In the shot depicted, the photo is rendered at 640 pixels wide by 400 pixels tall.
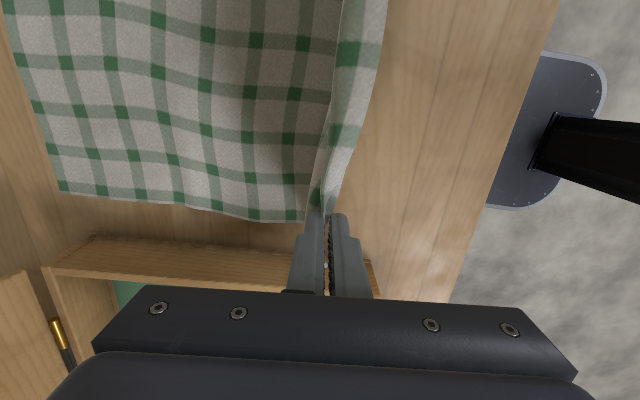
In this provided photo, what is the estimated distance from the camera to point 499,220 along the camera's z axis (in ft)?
3.855

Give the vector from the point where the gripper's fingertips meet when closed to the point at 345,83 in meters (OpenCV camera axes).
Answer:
(0.009, -0.075, -0.034)

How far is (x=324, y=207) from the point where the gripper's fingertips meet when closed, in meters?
0.019

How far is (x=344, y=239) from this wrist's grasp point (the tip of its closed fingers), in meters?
0.036

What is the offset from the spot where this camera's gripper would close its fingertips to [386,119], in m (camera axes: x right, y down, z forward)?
(0.059, -0.092, 0.077)

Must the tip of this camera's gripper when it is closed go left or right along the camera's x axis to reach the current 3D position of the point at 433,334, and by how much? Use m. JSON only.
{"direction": "right", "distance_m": 0.025}

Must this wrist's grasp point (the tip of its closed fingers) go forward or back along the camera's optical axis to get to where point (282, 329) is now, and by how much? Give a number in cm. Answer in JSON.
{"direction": "back", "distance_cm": 10.0}

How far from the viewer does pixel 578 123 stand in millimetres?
691

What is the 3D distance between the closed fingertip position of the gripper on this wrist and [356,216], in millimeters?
121

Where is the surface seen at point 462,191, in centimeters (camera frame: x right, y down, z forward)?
(14.8, -0.9, 26.6)

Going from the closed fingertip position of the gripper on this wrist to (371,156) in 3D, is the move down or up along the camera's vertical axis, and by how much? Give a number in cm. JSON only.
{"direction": "up", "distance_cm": 6.0}

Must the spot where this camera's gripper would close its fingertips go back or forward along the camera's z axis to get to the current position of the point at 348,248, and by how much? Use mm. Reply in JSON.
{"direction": "back", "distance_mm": 42}

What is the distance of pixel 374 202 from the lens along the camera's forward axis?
27.2cm

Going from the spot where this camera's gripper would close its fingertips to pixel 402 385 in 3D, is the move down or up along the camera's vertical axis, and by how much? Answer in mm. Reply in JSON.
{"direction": "down", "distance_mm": 21}

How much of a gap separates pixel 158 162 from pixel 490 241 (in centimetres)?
138.9

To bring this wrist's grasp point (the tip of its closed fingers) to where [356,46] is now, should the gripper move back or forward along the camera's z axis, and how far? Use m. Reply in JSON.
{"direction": "back", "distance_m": 0.040}

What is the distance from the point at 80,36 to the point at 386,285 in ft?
1.270

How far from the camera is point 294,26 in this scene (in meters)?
0.212

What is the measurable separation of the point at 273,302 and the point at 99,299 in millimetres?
344

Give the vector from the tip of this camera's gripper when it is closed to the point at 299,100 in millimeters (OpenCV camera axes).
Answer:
(-23, -108, 71)
